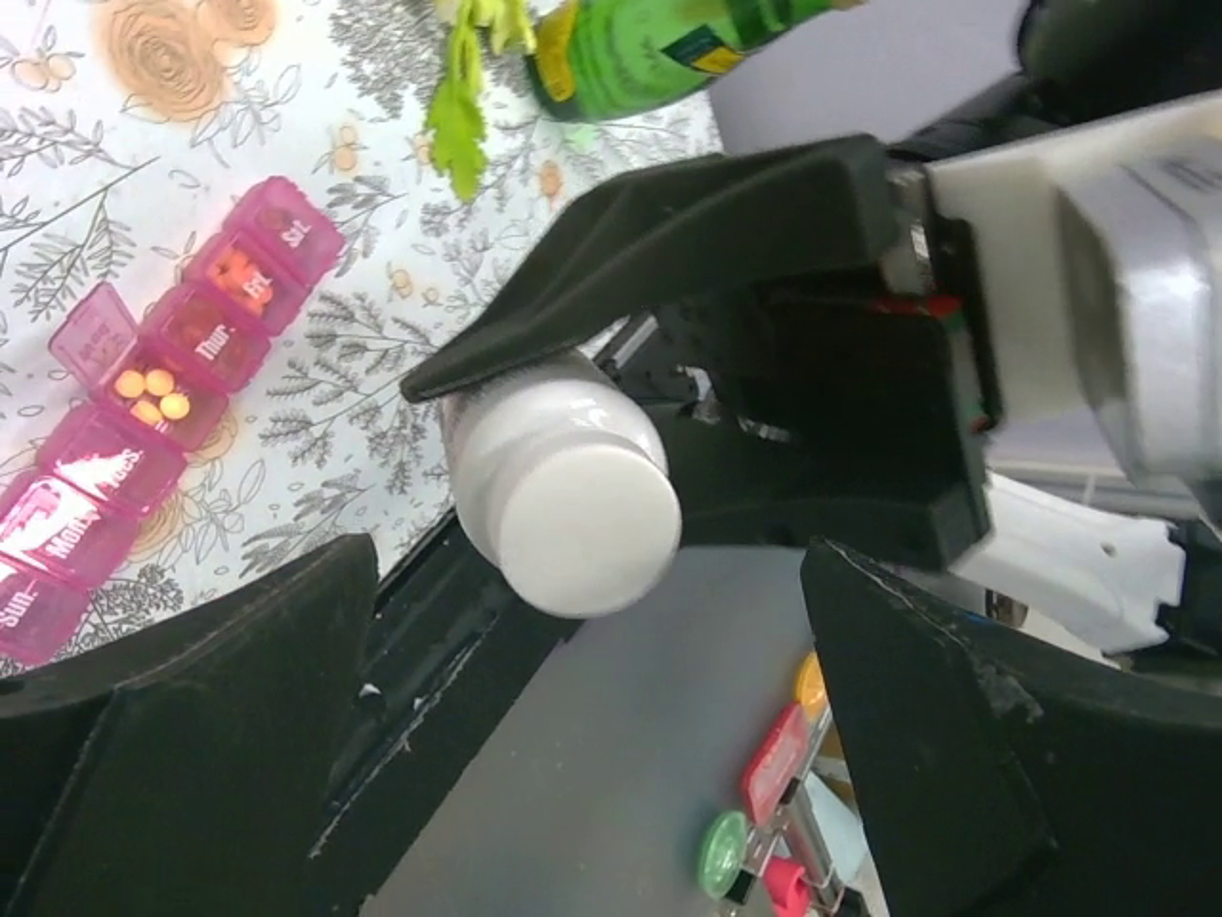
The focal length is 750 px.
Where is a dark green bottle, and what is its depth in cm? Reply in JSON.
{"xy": [613, 58], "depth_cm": 38.6}
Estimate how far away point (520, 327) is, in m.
0.177
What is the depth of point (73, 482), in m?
0.252
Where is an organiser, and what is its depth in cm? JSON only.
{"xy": [159, 377], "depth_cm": 28.2}
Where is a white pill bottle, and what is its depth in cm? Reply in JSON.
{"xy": [566, 501], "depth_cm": 14.8}
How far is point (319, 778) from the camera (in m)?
0.118
